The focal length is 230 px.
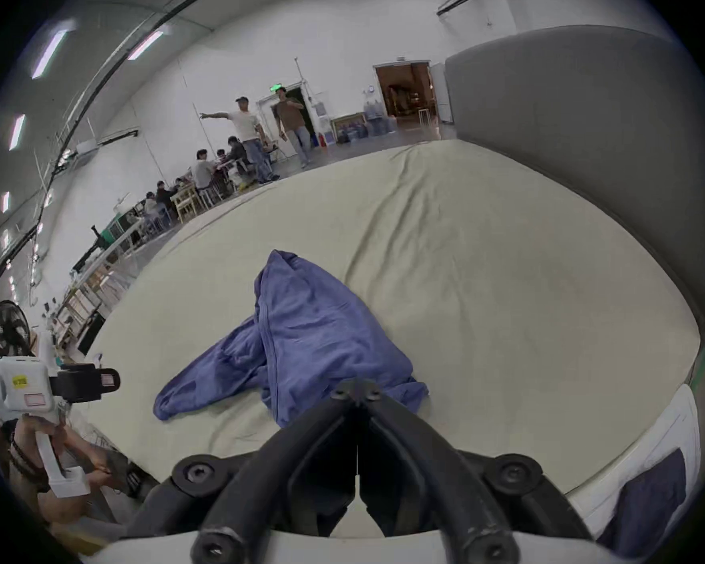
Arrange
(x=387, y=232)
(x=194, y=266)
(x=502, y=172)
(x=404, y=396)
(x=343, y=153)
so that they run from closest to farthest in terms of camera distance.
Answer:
(x=404, y=396), (x=387, y=232), (x=502, y=172), (x=194, y=266), (x=343, y=153)

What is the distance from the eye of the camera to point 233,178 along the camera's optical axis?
4.08 m

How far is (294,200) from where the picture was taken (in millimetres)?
828

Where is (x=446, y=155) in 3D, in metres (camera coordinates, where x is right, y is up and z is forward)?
(0.395, 0.533, 0.812)

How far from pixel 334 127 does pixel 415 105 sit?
2949mm

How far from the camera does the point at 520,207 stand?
42.0 centimetres

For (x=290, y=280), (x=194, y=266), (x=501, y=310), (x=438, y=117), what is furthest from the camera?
(x=438, y=117)

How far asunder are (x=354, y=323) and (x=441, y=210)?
0.37 m

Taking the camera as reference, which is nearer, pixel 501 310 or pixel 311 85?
pixel 501 310

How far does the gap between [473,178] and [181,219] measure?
6.00m

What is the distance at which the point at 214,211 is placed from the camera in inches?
48.84

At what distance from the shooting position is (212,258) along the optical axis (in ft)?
2.20

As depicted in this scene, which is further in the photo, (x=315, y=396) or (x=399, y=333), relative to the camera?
(x=399, y=333)

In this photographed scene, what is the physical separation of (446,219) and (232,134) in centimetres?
764.7

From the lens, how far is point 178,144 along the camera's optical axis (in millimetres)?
5166

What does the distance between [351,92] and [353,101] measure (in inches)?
11.03

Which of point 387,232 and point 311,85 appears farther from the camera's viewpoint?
point 311,85

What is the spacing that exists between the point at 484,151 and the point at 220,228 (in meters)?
1.22

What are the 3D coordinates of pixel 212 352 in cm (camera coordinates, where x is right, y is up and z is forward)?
(-24.5, -12.4, 33.8)

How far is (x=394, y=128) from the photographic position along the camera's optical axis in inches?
196.99

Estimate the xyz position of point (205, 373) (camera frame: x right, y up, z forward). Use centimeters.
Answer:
(-23.3, -14.5, 29.3)

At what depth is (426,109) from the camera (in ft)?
18.67

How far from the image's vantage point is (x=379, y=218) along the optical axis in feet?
1.74
